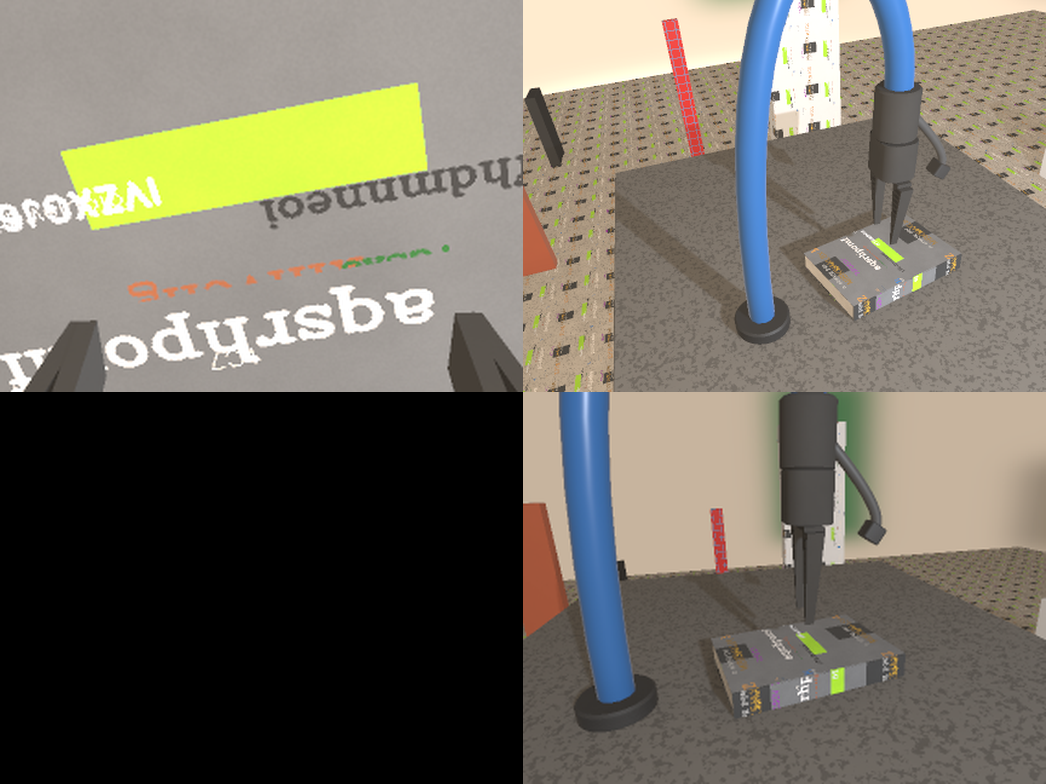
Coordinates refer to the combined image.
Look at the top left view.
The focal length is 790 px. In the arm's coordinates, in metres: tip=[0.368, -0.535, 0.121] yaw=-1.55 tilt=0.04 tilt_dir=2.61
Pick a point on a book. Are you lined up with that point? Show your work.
Book: at (263, 179)
Where the gripper would land: (278, 200)
Error right in the image ≈ -0.002 m
Error up in the image ≈ 0.005 m
Image right, in the arm's axes = (cos(yaw), sin(yaw)) = (cos(-1.55), sin(-1.55)) = (0.021, -1.000)
Image up, in the arm's axes = (-sin(yaw), cos(yaw)) = (1.000, 0.021)
Move = error right × image right + error up × image up = -0.002 × (0.021, -1.000) + 0.005 × (1.000, 0.021) = (0.005, 0.002) m
New position = tip + move = (0.368, -0.535) + (0.005, 0.002) = (0.373, -0.533) m
Distance to move = √(0.005² + 0.002²) = 0.005 m
Lined up (within 0.02 m)? 0.005 < 0.02, so yes
